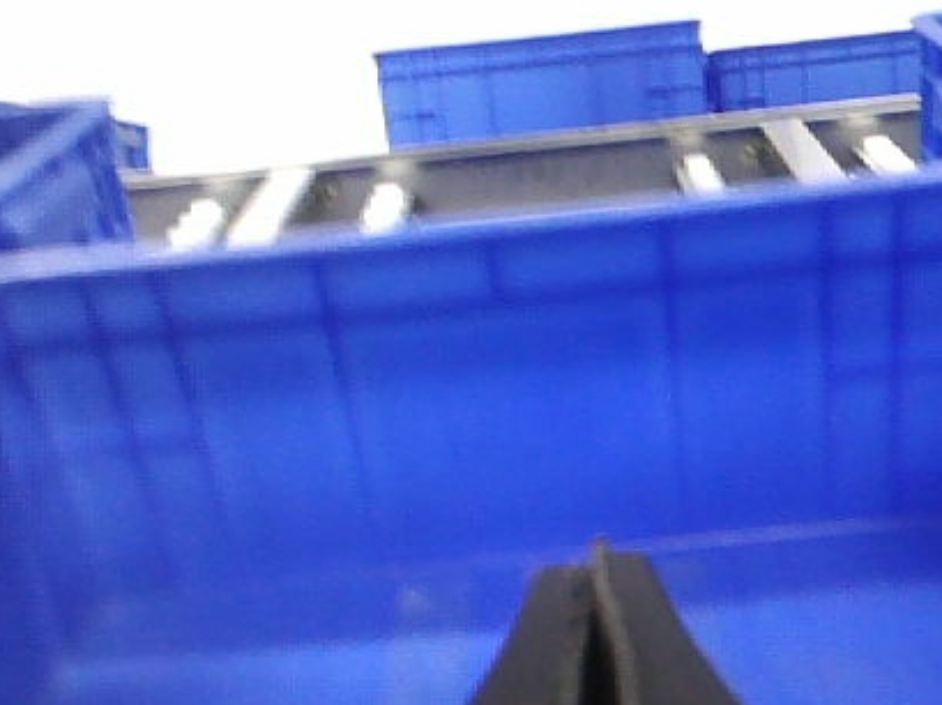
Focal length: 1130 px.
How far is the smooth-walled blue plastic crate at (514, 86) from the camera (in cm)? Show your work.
Physical size ≈ 39.5 cm
Opposite edges: (383, 100), (704, 68)
Apparent size = √((704 - 383)² + (100 - 68)²) = 323 px
Depth = focal length × physical size / apparent size = 1130 × 39.5 / 323 = 138.2 cm
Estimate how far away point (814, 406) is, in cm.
47.5
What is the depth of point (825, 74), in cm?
166.2
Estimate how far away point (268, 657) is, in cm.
46.2
